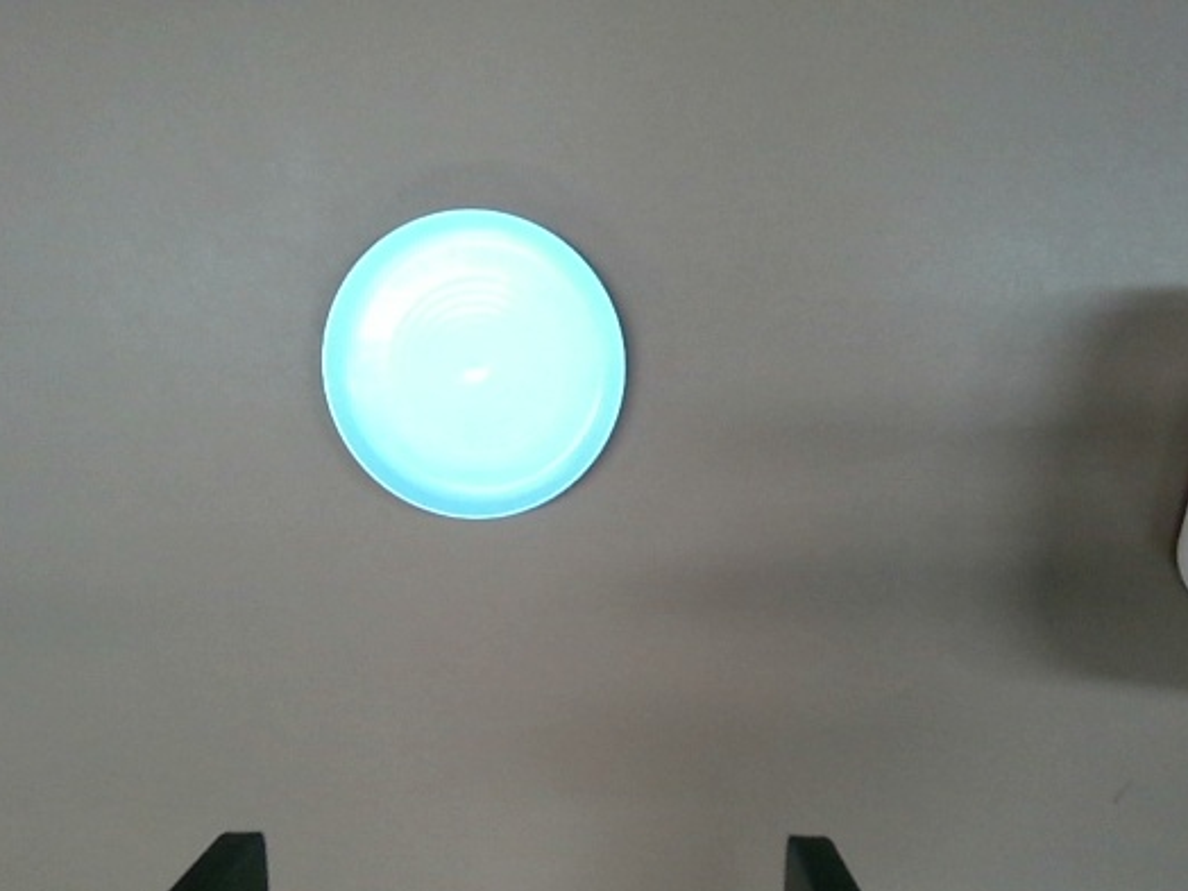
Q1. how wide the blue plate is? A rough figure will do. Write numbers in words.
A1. nineteen centimetres

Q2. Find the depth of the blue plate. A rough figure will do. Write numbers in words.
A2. fifty-five centimetres

